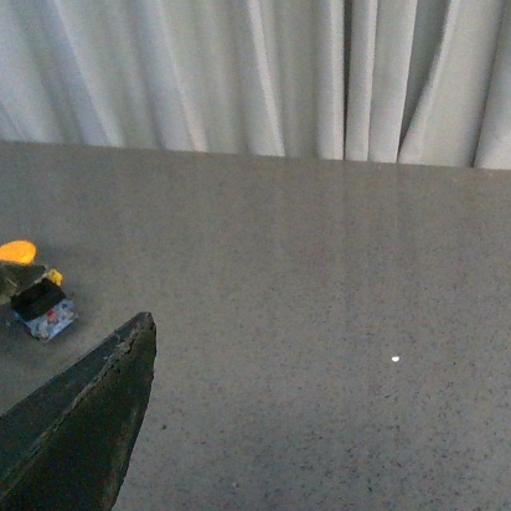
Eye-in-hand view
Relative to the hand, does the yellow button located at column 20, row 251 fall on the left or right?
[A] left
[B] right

A

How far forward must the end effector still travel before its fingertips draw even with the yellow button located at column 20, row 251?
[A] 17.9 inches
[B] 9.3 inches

B

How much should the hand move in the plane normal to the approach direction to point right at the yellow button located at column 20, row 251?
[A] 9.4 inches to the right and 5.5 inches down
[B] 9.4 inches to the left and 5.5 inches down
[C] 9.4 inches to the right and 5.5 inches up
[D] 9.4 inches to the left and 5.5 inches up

B

